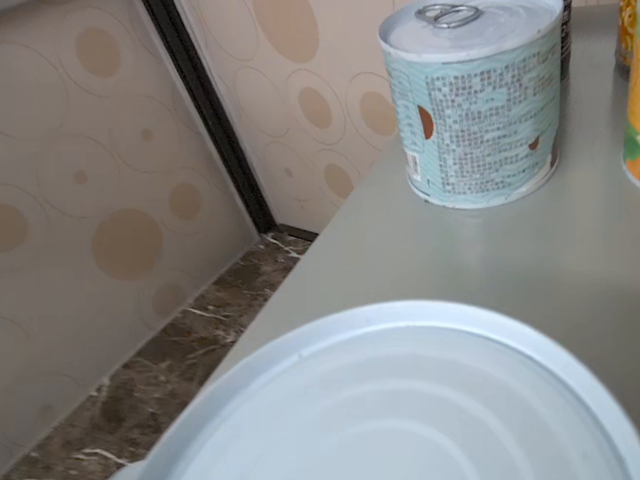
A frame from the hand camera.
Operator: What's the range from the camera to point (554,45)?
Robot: Maybe 18.2 cm.
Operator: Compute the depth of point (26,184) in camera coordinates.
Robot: It's roughly 74.5 cm from the lens.
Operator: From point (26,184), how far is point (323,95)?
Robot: Around 39.3 cm.
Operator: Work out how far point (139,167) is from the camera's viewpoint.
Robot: It's about 84.4 cm away.
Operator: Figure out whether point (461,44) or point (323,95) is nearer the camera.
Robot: point (461,44)
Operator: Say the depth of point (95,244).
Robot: That's 81.5 cm.
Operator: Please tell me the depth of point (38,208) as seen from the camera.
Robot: Roughly 75.9 cm from the viewpoint.
